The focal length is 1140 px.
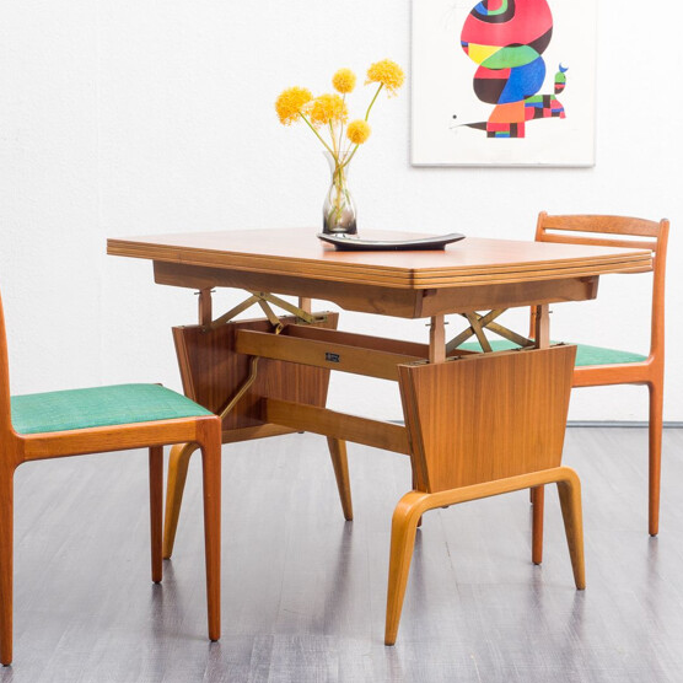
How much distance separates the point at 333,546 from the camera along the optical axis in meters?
2.78

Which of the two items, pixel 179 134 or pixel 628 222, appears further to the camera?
pixel 179 134

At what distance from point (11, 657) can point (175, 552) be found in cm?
69

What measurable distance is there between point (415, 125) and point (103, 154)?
1.11m

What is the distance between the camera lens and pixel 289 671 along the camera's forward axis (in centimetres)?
207

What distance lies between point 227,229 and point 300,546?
5.34 ft

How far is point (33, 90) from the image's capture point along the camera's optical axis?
156 inches

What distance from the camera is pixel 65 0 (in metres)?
3.93

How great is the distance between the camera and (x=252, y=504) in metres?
3.14

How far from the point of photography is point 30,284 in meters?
4.05

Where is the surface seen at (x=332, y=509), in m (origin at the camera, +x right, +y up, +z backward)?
(-0.02, -0.45, -3.09)

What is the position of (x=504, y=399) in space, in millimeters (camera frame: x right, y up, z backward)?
(320, -115, -2247)

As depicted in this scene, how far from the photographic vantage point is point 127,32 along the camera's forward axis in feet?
13.0

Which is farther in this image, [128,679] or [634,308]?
[634,308]

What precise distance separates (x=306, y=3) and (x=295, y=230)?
131 centimetres

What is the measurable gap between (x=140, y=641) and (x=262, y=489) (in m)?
1.12

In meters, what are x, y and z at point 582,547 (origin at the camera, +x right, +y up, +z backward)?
(0.52, -0.44, -2.47)

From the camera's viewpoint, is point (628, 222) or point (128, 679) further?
point (628, 222)

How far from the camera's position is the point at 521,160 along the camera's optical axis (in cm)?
403

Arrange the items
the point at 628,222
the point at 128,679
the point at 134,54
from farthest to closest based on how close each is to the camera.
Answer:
the point at 134,54, the point at 628,222, the point at 128,679

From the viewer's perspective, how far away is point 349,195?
2.58 meters

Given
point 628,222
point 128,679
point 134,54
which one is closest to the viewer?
point 128,679

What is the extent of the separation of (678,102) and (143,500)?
2337mm
